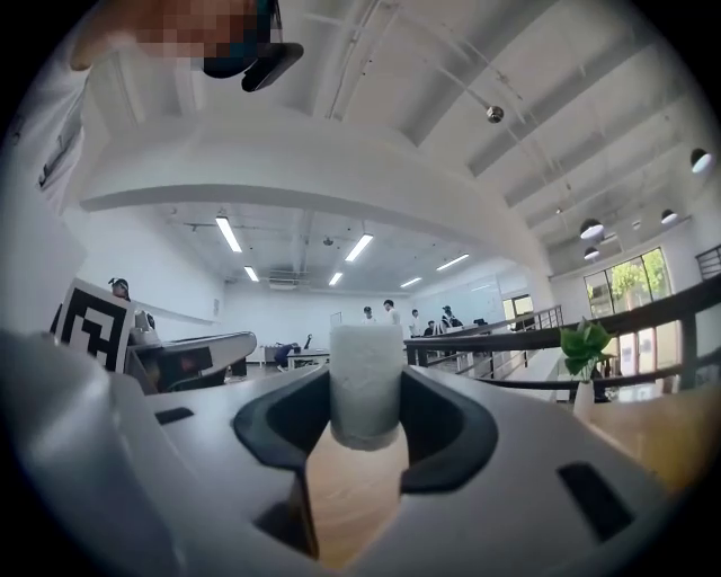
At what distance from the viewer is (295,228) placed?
141.27 inches

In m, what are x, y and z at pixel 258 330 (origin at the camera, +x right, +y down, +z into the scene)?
(-3.552, 1.638, 5.044)

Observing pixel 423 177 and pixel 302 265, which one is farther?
pixel 302 265

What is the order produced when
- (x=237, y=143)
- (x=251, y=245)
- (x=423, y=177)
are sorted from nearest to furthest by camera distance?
(x=237, y=143) → (x=423, y=177) → (x=251, y=245)

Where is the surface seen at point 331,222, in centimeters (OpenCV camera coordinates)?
(-73.4, -135.0, 368.1)

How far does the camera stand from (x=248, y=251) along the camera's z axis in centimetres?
411.9

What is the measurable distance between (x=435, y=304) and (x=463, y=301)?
3.513ft

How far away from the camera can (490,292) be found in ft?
14.846

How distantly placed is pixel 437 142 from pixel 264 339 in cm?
679.5

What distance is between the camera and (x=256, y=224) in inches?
128.46

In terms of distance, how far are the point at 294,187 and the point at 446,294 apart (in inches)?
229.69

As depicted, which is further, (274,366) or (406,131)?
(274,366)

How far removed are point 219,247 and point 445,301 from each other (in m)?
7.084

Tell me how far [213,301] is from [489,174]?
309.20 inches

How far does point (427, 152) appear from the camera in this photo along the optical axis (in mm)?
2158

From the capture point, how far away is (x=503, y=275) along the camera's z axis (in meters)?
4.319

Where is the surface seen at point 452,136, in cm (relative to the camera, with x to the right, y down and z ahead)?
(139.1, -229.5, 200.2)

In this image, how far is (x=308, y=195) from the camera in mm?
1192

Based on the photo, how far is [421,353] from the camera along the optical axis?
117.5 centimetres

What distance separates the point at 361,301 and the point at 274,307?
329.5cm

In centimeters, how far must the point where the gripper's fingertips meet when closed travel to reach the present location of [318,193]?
136.5

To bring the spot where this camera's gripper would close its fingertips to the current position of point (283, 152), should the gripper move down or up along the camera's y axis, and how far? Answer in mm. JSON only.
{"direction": "up", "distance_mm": 1176}

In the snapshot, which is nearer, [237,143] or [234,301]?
[237,143]

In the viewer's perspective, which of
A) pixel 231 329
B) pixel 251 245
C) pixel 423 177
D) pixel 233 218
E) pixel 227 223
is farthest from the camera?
pixel 231 329

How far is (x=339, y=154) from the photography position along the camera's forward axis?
1.410 meters

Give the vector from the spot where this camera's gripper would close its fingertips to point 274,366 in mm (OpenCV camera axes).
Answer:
(-2764, 2562, 4441)

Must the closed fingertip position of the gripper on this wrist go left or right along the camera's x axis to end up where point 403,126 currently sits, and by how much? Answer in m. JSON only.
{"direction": "right", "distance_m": 0.563}
